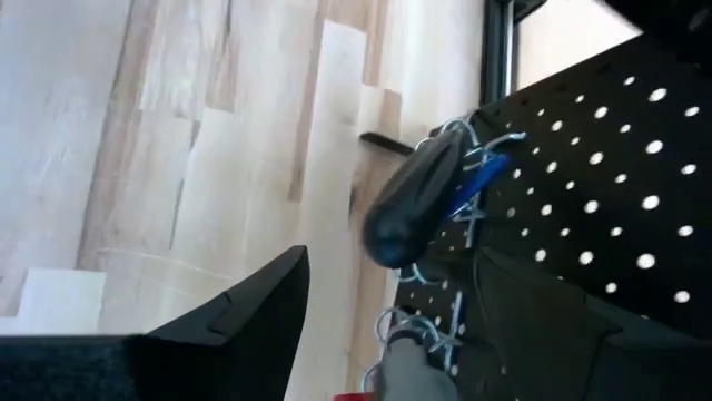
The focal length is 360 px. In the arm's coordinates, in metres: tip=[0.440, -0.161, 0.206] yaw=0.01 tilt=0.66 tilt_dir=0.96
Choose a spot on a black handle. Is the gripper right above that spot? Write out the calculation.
Black handle: pixel (412, 201)
Going straight down, the gripper lands at: (270, 264)
Error right in the picture ≈ 0.050 m
Error up in the picture ≈ 0.033 m
Picture right, in the arm's axes = (cos(yaw), sin(yaw)) = (cos(0.01), sin(0.01)) = (1.000, 0.010)
Picture up, in the arm's axes = (-sin(yaw), cos(yaw)) = (-0.010, 1.000)
Move = error right × picture right + error up × picture up = 0.050 × (1.000, 0.010) + 0.033 × (-0.010, 1.000) = (0.050, 0.034) m
New position = tip + move = (0.440, -0.161) + (0.050, 0.034) = (0.490, -0.127) m
Length of the move = √(0.050² + 0.034²) = 0.060 m
Lined up (within 0.02 m)? 0.060 ≥ 0.02, so no
